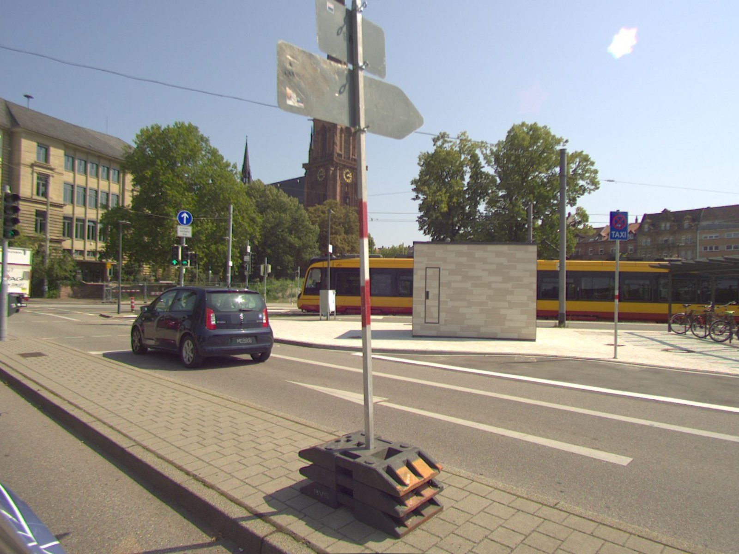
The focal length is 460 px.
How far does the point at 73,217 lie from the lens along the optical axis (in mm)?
62650

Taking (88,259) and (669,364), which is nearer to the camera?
(669,364)

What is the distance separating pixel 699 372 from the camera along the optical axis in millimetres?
8642

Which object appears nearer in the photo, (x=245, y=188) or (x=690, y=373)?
(x=690, y=373)

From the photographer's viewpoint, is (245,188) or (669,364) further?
(245,188)

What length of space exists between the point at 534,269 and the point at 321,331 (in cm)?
756

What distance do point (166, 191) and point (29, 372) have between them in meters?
48.7

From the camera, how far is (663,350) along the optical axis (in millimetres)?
12853

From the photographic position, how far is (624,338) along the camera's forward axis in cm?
1535

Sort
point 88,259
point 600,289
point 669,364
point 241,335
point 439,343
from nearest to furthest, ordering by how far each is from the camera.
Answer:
point 241,335 → point 669,364 → point 439,343 → point 600,289 → point 88,259

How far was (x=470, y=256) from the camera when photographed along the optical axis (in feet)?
45.4

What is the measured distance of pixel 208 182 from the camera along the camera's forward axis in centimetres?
5462

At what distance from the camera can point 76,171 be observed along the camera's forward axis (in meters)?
62.9

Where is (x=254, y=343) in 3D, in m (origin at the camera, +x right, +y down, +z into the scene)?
(-1.92, 1.08, 7.77)

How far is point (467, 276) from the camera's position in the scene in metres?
13.8

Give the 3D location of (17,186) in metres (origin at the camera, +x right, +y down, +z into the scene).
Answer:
(-42.17, -10.59, 56.01)

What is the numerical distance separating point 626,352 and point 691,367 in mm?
2681

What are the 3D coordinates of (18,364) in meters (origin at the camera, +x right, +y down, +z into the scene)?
(-6.02, 1.47, 8.03)

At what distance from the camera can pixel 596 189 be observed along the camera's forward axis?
5097 cm

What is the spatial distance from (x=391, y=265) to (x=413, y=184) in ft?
115

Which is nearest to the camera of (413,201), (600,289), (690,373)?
(690,373)

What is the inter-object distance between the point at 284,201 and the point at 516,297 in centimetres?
5616

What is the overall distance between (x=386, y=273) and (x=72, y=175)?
56417mm
